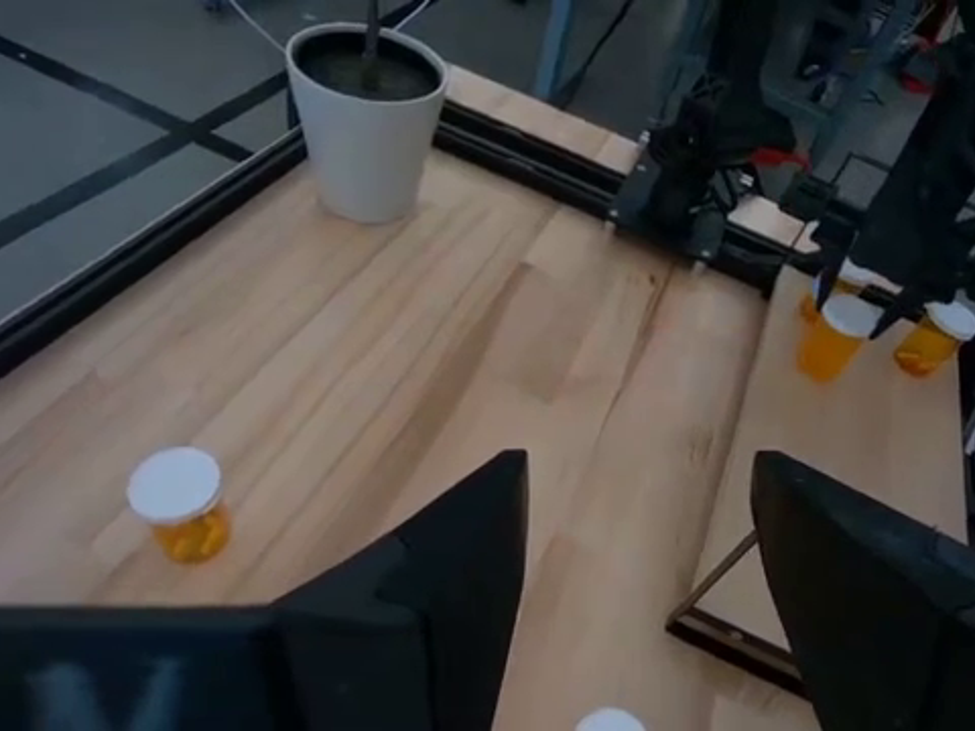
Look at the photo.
how far till the fingertips are even with the white cap seen at [171, 490]
[cm] Roughly is fine. Leave out the unit.
Answer: 22
If the gripper were to line up with the white cap seen at [171, 490], would it shift left or right?
Answer: left
you need to point at the white cap seen at [171, 490] - up or down in your camera picture?
Answer: down
